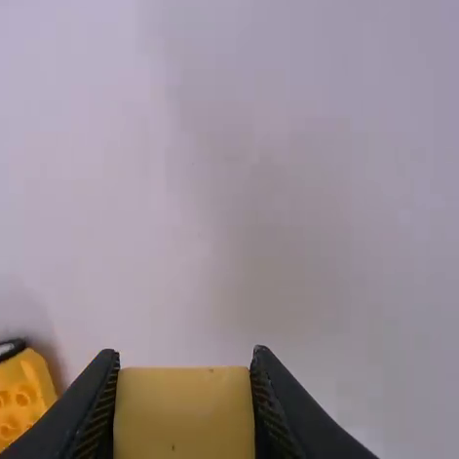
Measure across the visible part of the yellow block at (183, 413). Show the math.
Physical size ≈ 3.0 cm
Opposite edges: (115, 413), (252, 413)
Apparent size = 252 - 115 = 137 px
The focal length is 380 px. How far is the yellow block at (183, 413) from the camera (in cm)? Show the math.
Depth = focal length * physical size / apparent size = 380 * 3.0 / 137 = 8.3 cm
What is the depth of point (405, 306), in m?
0.147
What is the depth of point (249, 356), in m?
0.168
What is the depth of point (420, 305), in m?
0.145
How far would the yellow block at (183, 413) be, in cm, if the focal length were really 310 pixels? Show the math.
Depth = focal length * physical size / apparent size = 310 * 3.0 / 137 = 6.8 cm
